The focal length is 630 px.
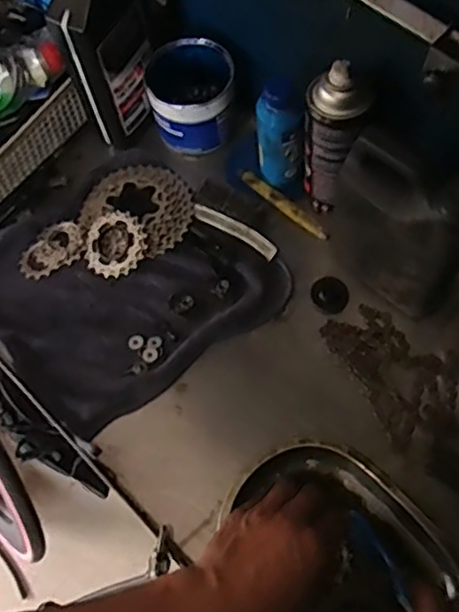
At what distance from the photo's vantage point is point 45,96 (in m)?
0.72

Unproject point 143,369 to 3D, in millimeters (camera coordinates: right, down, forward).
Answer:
(-85, 63, 627)

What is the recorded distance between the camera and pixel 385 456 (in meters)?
0.59

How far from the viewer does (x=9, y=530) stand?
4.172 feet

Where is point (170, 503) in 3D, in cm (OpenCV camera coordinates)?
(-5.3, 17.9, 57.7)

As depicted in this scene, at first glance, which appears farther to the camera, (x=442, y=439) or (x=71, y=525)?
(x=71, y=525)

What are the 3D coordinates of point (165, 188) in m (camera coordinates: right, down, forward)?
(-0.074, -0.136, 0.724)

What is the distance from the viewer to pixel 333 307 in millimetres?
652

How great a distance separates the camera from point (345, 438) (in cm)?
59.7

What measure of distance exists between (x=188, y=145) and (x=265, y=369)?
11.13 inches

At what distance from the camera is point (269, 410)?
61.2 cm

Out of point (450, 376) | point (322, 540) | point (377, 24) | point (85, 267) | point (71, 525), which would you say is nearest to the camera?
point (322, 540)

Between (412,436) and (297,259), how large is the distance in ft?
0.72

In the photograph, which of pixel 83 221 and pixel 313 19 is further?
pixel 83 221

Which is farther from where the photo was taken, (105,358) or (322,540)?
(105,358)

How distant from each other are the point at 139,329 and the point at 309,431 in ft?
0.66

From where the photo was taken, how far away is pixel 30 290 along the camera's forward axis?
689 mm

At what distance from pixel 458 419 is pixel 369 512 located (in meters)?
0.13

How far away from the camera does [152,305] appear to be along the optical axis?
66.8cm

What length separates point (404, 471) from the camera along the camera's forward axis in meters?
0.58

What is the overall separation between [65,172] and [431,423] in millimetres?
495

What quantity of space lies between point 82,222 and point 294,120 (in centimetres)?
26.5

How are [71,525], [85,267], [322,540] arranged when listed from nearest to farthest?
[322,540]
[85,267]
[71,525]
